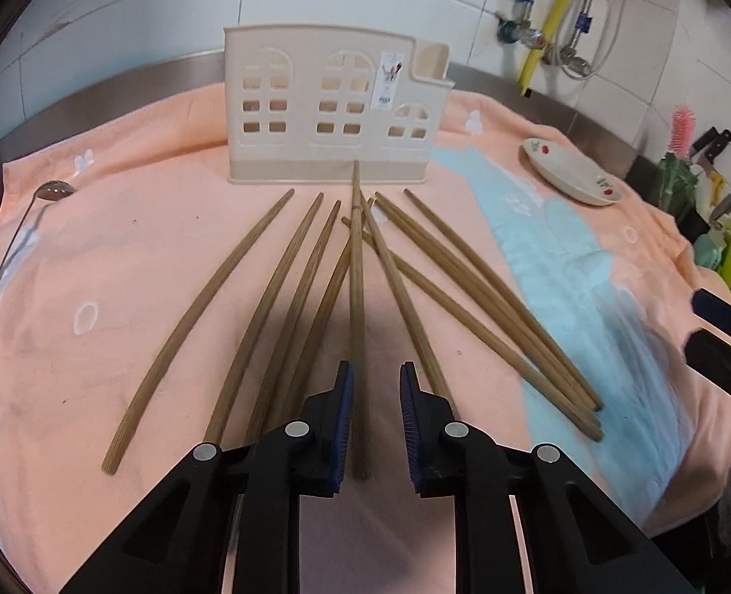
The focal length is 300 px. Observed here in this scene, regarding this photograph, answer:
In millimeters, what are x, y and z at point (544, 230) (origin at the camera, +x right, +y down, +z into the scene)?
(187, -70, 273)

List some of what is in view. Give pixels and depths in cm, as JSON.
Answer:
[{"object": "cream plastic house-shaped utensil holder", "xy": [324, 108], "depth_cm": 20.4}, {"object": "peach-and-blue towel", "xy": [126, 282], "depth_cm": 15.7}]

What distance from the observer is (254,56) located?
6.23 inches

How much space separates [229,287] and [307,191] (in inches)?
4.63

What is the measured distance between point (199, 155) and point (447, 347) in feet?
1.017

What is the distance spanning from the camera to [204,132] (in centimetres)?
26.4

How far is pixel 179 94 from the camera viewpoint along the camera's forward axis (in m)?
0.234

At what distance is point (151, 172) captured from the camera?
23.9cm

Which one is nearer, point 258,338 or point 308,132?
point 258,338

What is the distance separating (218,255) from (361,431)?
14.1 cm

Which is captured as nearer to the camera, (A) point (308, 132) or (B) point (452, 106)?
(A) point (308, 132)

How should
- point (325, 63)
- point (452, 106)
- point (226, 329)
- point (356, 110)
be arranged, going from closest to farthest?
point (226, 329), point (325, 63), point (356, 110), point (452, 106)

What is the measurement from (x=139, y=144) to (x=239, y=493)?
35.8 cm

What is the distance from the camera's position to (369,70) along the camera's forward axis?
18.3cm

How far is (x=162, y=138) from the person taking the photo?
24.5cm

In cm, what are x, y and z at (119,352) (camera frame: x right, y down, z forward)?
(-14.0, 3.2, 12.8)

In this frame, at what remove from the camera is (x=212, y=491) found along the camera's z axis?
53 millimetres

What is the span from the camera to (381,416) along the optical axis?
0.135 m
